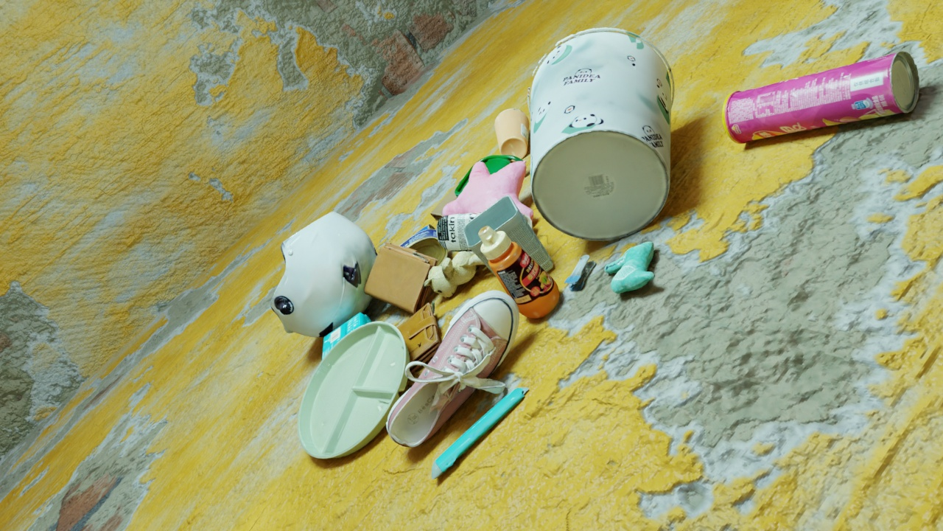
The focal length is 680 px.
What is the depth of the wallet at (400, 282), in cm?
121.4
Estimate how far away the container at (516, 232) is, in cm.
102.1
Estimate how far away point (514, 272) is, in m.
0.88
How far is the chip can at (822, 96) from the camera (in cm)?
83.8
